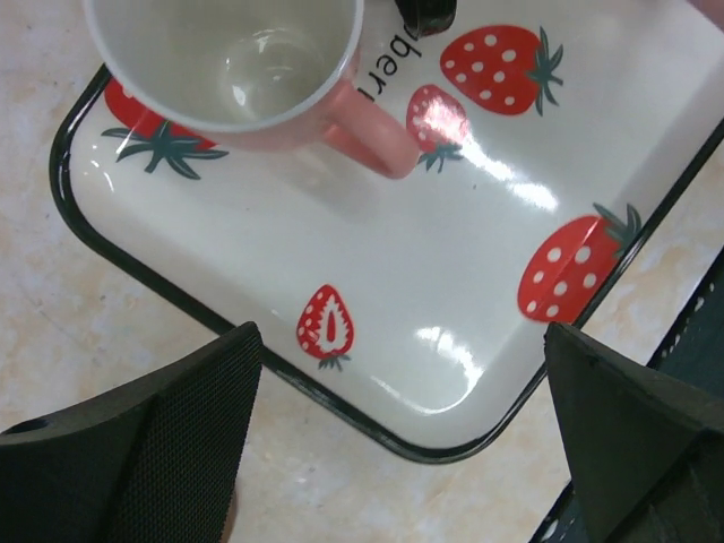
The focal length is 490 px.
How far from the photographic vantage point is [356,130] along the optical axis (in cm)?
16.7

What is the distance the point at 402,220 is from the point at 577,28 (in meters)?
0.14

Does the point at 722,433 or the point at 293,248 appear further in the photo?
the point at 293,248

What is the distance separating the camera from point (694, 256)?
0.856 ft

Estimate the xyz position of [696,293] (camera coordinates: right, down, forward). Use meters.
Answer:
(0.192, 0.013, 0.263)

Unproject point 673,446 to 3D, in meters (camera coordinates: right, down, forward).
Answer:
(0.050, 0.028, 0.074)

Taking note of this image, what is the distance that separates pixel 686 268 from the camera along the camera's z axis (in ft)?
0.86

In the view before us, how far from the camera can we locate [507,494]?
0.28 meters

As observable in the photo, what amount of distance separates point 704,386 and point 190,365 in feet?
0.94

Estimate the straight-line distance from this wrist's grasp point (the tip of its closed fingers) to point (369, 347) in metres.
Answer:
0.12

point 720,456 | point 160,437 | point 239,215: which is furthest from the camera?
point 239,215

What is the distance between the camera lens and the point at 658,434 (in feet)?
0.26

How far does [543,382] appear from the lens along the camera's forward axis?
26.9 centimetres

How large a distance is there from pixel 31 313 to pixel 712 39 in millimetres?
391

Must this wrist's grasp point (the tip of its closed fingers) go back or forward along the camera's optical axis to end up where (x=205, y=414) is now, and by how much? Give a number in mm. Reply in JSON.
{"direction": "back", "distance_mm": 39}

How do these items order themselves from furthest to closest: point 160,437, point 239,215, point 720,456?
point 239,215 → point 160,437 → point 720,456

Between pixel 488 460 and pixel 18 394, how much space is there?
257 millimetres

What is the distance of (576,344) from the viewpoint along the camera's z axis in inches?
4.70

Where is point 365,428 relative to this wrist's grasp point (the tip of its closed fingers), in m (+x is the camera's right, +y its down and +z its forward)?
(-0.010, 0.063, 0.107)

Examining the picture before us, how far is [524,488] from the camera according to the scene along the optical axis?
276 millimetres

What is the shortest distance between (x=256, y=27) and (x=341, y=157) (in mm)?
77

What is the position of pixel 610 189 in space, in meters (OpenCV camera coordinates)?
(0.135, -0.045, 0.255)

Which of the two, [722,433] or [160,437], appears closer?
[722,433]

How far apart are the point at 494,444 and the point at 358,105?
204mm

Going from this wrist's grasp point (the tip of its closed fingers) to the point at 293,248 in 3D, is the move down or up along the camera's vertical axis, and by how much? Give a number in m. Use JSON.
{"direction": "up", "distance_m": 0.031}

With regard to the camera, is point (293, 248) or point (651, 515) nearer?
point (651, 515)

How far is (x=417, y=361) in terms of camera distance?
0.27 meters
